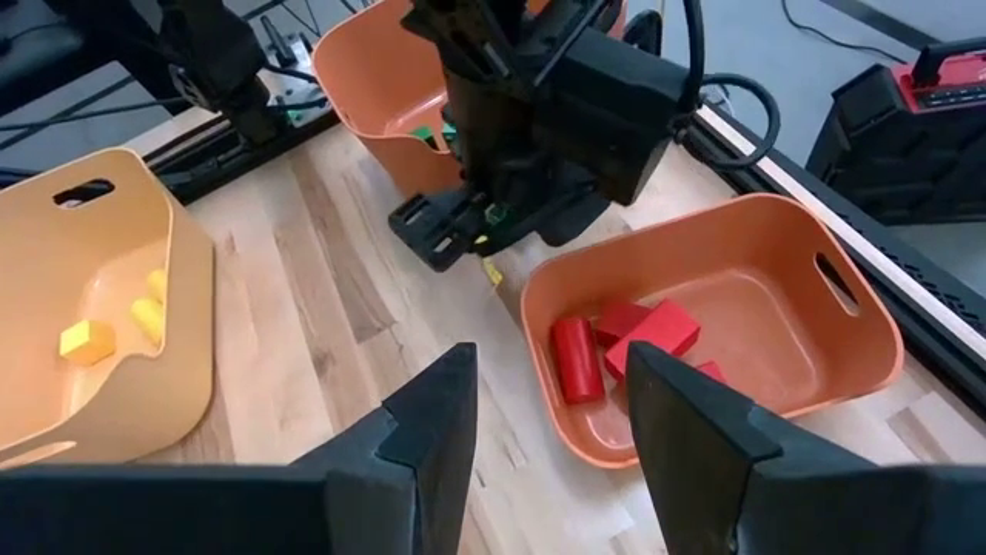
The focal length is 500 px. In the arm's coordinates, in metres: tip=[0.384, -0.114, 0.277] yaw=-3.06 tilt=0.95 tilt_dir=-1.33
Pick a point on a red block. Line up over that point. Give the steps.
Red block: pixel (624, 315)
Going straight down, the gripper lands at: (607, 525)
Error right in the image ≈ 0.030 m
Error up in the image ≈ 0.137 m
Image right, in the arm's axes = (cos(yaw), sin(yaw)) = (cos(-3.06), sin(-3.06)) = (-0.997, -0.082)
Image up, in the arm's axes = (-sin(yaw), cos(yaw)) = (0.082, -0.997)
Move = error right × image right + error up × image up = 0.030 × (-0.997, -0.082) + 0.137 × (0.082, -0.997) = (-0.019, -0.139) m
Target = tip + move = (0.384, -0.114) + (-0.019, -0.139) = (0.365, -0.253) m
Length of the move = √((-0.019)² + (-0.139)²) = 0.140 m
Lined up before the move (within 0.02 m)? 0.140 ≥ 0.02, so no
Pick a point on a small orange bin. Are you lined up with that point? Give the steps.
Small orange bin: pixel (744, 261)
Going straight down, the gripper lands at: (607, 525)
Error right in the image ≈ 0.128 m
Error up in the image ≈ 0.179 m
Image right, in the arm's axes = (cos(yaw), sin(yaw)) = (cos(-3.06), sin(-3.06)) = (-0.997, -0.082)
Image up, in the arm's axes = (-sin(yaw), cos(yaw)) = (0.082, -0.997)
Move = error right × image right + error up × image up = 0.128 × (-0.997, -0.082) + 0.179 × (0.082, -0.997) = (-0.113, -0.189) m
Target = tip + move = (0.384, -0.114) + (-0.113, -0.189) = (0.271, -0.303) m
Length of the move = √((-0.113)² + (-0.189)²) = 0.220 m
Lined up (within 0.02 m)? 0.220 ≥ 0.02, so no
